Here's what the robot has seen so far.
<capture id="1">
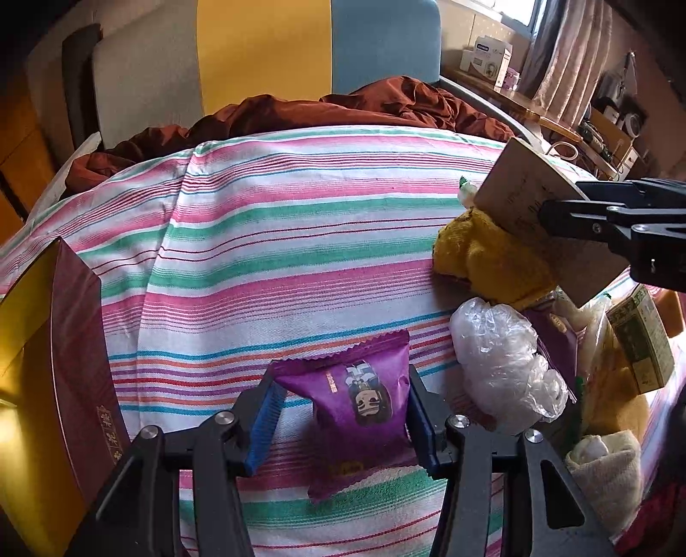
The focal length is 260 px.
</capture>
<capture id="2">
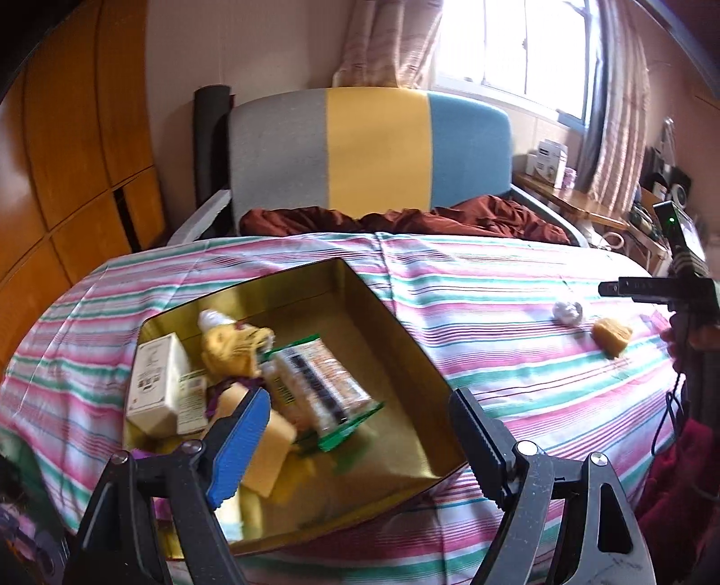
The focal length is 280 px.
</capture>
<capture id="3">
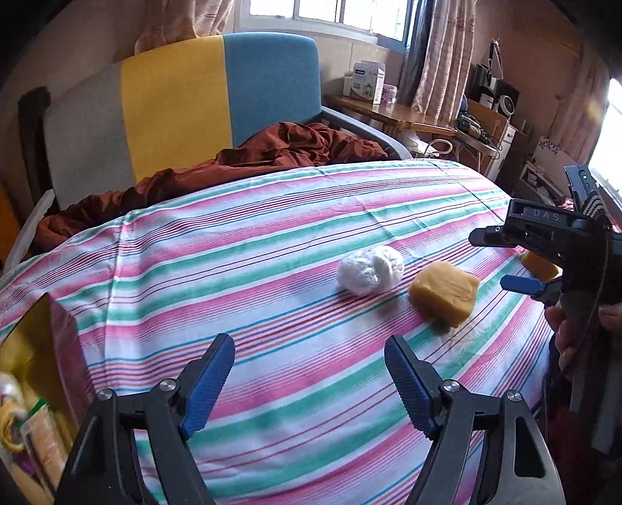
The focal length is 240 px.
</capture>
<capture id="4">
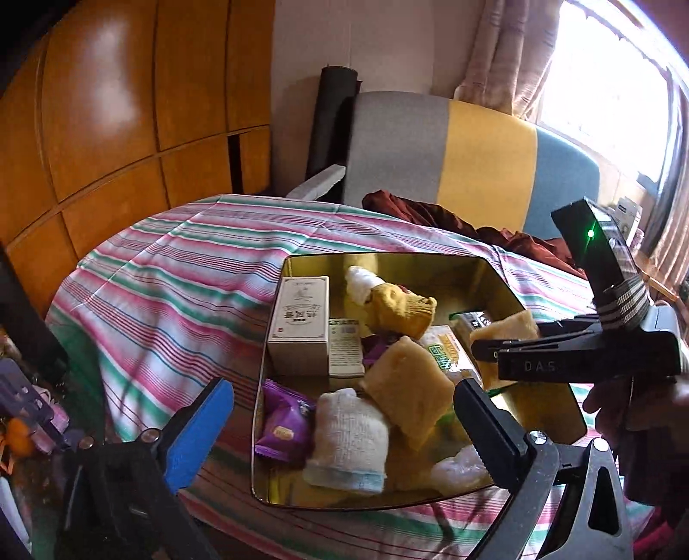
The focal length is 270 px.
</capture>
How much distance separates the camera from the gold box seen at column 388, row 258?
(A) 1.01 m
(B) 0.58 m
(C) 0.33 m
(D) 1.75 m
(C) 0.33 m
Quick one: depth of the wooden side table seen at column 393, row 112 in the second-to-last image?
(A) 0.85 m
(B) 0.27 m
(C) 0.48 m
(A) 0.85 m
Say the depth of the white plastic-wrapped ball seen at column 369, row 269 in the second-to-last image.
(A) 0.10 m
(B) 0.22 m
(B) 0.22 m
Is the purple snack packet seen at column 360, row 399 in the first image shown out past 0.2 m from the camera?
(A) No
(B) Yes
(A) No
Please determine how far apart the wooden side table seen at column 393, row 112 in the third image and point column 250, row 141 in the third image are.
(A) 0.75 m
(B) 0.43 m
(A) 0.75 m
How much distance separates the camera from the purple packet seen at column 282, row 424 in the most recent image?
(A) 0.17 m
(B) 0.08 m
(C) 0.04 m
(A) 0.17 m
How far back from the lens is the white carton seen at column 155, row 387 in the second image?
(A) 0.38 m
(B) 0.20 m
(B) 0.20 m
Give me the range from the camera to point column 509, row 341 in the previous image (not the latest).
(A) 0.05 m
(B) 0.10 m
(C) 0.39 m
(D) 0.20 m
(D) 0.20 m
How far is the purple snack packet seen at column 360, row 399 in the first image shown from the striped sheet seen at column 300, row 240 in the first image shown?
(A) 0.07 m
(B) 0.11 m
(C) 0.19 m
(B) 0.11 m
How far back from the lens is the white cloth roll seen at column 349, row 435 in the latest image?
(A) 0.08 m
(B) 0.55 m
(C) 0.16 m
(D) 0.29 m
(C) 0.16 m
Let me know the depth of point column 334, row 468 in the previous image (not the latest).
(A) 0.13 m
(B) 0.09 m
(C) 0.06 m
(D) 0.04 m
(A) 0.13 m
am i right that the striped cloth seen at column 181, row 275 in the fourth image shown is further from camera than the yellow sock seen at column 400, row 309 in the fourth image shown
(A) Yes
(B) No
(A) Yes
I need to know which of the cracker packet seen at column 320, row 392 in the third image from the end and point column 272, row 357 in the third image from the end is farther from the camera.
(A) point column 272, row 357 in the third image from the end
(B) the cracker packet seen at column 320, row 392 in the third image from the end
(A) point column 272, row 357 in the third image from the end
